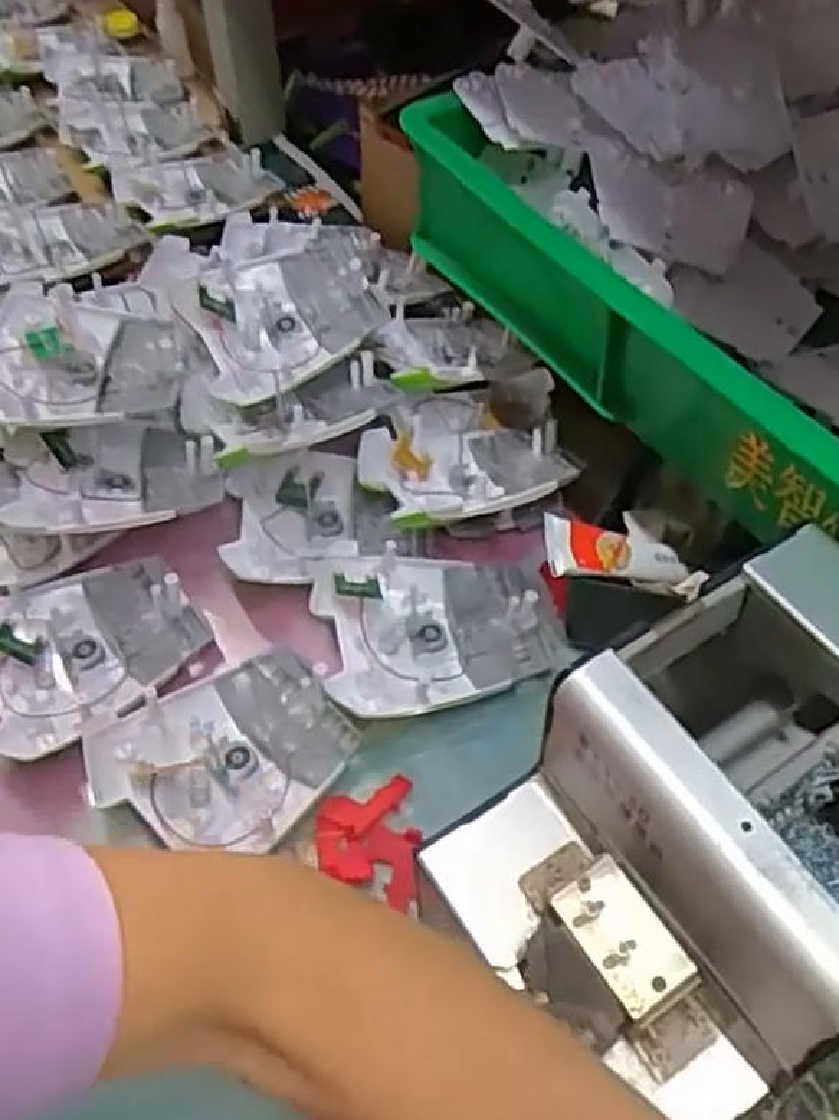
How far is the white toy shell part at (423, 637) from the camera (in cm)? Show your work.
Endpoints: (325, 680), (568, 650)
Real span ≈ 12.3 cm
Apparent span = √((568 − 325)² + (680 − 650)²) = 245 px
Focal length ≈ 960 px
Depth = focal length × real span / apparent span = 960 × 12.3 / 245 = 48.2 cm
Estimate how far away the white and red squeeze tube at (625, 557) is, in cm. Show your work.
Endpoints: (544, 546), (706, 573)
Real span ≈ 7.8 cm
Apparent span = √((706 − 544)² + (573 − 546)²) = 164 px
Depth = focal length × real span / apparent span = 960 × 7.8 / 164 = 45.7 cm
